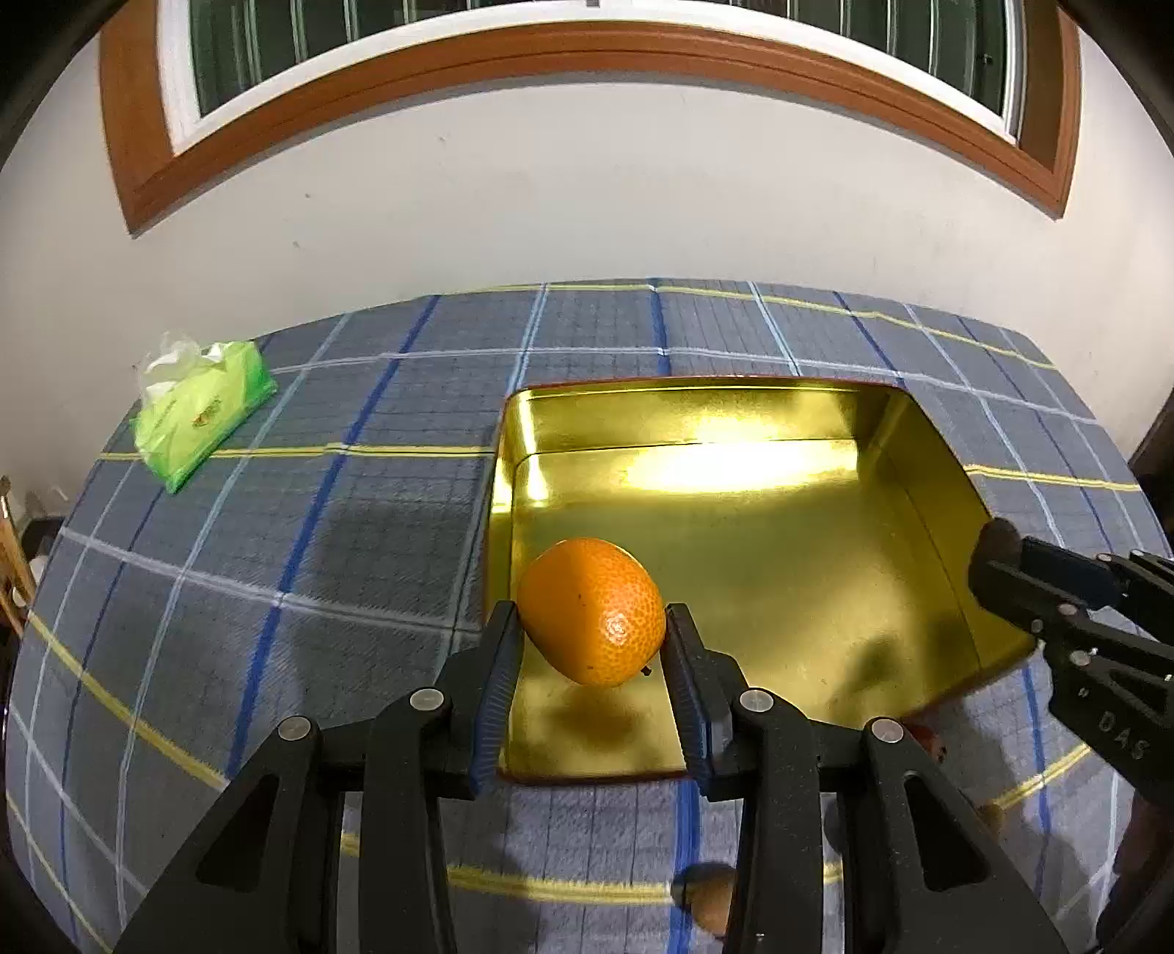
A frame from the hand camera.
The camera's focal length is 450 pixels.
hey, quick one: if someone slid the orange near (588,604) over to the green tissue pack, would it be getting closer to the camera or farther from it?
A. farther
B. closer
A
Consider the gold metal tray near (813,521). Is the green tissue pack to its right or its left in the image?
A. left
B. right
A
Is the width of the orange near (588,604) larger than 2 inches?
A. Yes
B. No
B
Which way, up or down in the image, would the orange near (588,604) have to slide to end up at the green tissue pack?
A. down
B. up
B
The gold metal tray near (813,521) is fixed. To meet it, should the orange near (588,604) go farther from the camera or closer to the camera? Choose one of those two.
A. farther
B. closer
A
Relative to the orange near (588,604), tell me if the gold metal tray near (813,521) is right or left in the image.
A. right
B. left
A
